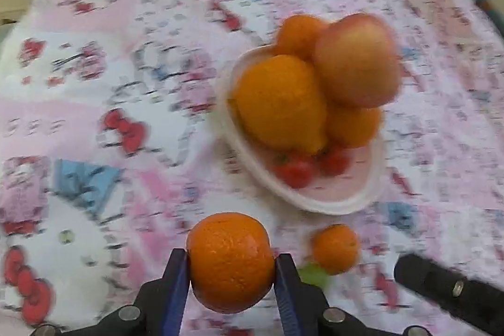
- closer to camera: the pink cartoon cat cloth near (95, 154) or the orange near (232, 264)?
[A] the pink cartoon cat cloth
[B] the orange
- B
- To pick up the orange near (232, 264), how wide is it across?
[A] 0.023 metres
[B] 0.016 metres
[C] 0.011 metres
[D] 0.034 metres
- D
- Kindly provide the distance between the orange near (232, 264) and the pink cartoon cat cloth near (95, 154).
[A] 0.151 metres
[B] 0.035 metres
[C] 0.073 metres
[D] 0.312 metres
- A
